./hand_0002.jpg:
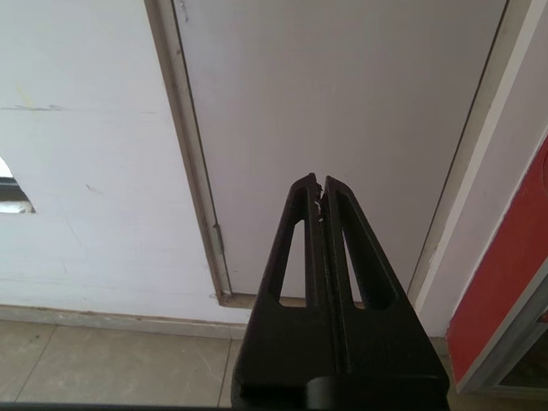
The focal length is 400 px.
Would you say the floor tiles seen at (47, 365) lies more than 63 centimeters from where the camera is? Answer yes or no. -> yes
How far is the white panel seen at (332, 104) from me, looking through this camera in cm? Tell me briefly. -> Around 68.9 centimeters.
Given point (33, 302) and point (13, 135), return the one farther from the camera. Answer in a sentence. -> Point (33, 302) sits farther back.
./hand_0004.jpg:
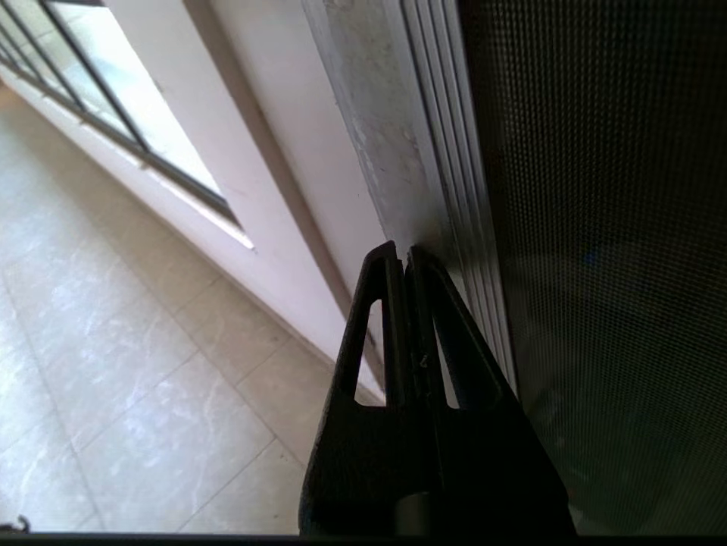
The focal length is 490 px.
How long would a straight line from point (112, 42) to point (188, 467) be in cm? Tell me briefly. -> Roughly 133.3 centimeters.
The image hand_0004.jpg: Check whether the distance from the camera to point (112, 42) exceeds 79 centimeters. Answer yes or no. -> yes
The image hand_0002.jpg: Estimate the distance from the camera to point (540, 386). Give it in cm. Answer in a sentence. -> Point (540, 386) sits about 89.1 centimeters away.
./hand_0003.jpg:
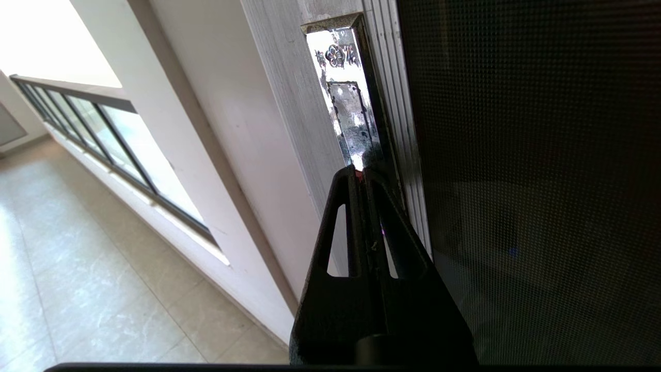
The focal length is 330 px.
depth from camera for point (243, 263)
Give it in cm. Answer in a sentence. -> Its depth is about 118.5 centimeters.
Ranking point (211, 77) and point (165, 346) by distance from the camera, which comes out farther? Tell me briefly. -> Point (165, 346), I'd say.
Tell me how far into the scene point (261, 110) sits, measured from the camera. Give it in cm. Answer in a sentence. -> I'd estimate 57.0 centimeters.
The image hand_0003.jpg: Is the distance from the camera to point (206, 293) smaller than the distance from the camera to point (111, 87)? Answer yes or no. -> no
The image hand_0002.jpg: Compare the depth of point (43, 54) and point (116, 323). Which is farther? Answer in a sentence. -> That would be point (116, 323).
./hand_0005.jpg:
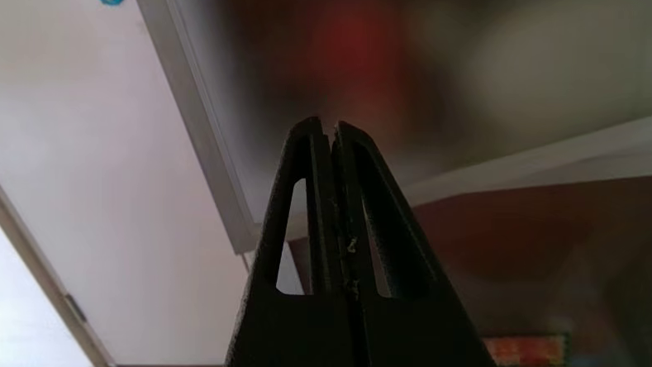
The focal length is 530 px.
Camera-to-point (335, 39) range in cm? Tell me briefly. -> Somewhere near 63.3 centimeters.
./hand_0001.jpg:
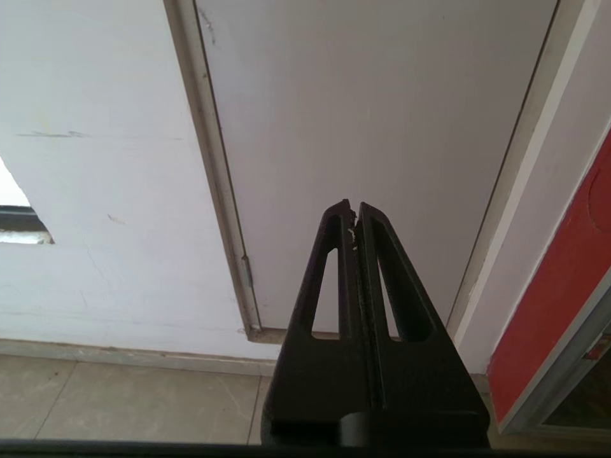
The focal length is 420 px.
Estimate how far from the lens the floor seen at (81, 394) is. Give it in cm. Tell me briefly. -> Approximately 119.8 centimeters.
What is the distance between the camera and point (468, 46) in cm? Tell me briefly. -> Somewhere near 58.0 centimeters.
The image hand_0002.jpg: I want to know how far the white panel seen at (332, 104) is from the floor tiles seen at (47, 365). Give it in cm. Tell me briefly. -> About 113.7 centimeters apart.
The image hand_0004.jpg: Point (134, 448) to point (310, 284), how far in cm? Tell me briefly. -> 105.4 centimeters or so.
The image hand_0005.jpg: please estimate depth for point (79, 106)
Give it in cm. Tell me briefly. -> 97.0 centimeters or so.
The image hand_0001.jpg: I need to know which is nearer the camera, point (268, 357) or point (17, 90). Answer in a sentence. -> That's point (17, 90).
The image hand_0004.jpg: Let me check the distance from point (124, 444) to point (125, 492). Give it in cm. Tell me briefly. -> Best guess: 18.9 centimeters.
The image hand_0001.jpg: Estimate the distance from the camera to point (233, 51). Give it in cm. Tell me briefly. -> Maybe 62.4 centimeters.
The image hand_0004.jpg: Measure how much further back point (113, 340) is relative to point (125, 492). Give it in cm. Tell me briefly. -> Approximately 53.4 centimeters.
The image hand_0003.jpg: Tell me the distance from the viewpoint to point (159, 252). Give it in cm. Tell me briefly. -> 247.0 centimeters.
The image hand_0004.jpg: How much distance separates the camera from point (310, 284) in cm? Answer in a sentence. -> Point (310, 284) sits about 118.7 centimeters away.
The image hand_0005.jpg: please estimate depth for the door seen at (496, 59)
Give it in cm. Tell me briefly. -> Depth: 59.2 centimeters.
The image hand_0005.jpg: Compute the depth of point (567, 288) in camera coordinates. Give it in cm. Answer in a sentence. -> The camera is 83.9 centimeters from point (567, 288).
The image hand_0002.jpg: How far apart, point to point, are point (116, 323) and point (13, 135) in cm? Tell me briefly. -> 67.6 centimeters
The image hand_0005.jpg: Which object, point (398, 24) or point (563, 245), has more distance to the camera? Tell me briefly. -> Farther: point (563, 245)
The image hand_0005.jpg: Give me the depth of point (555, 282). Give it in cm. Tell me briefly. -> Roughly 83.4 centimeters.
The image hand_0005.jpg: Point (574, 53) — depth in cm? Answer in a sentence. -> I'd estimate 57.3 centimeters.
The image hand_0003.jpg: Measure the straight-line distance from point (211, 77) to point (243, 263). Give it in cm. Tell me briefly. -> 74.3 centimeters or so.
